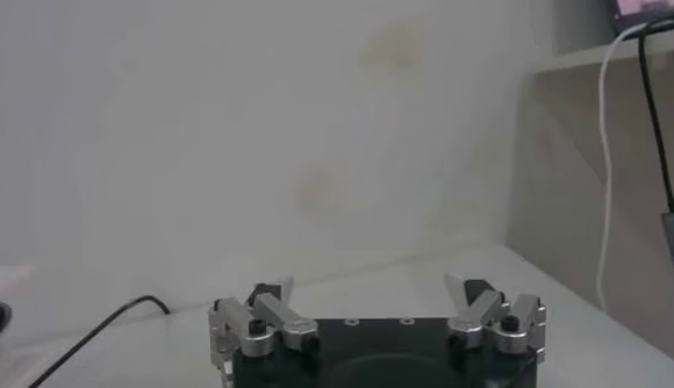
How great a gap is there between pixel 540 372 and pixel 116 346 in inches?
19.55

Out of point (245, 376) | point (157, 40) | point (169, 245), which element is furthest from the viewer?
point (169, 245)

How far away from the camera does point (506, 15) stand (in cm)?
51.5

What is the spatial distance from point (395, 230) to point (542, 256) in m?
0.242

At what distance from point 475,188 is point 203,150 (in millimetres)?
392

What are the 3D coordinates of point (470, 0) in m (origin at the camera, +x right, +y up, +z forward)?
(0.180, 0.261, 0.509)

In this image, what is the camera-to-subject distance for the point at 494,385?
125 mm

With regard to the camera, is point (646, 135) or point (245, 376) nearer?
point (245, 376)

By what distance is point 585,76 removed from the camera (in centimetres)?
52.1

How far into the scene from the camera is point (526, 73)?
0.533 metres

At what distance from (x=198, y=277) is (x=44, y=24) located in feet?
1.230

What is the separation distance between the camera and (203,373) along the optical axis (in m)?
0.417

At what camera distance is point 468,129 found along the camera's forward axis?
21.48 inches

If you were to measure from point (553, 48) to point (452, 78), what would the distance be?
0.153 meters

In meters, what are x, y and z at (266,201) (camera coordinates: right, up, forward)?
(-0.098, -0.011, 0.548)

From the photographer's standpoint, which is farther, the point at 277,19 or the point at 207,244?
the point at 207,244

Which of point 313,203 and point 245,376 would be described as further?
point 313,203

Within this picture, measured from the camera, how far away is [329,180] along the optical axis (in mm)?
548

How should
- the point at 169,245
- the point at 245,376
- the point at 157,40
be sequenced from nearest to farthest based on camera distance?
1. the point at 245,376
2. the point at 157,40
3. the point at 169,245

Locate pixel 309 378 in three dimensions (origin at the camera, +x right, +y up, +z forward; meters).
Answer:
(-0.009, -0.063, 0.132)

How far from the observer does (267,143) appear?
531 millimetres

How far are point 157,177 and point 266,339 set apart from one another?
45.1 centimetres

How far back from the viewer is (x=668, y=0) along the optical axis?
44.1 centimetres
